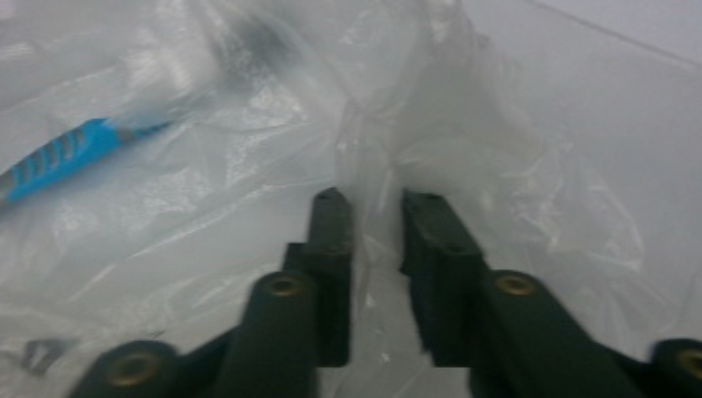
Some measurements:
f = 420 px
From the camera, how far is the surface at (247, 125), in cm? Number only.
13.4
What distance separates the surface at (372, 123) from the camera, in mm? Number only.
127
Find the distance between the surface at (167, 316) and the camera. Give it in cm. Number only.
11.0
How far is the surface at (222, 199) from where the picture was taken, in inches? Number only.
4.9
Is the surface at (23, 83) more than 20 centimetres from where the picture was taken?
No.
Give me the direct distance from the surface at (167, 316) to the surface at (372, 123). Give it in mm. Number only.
80
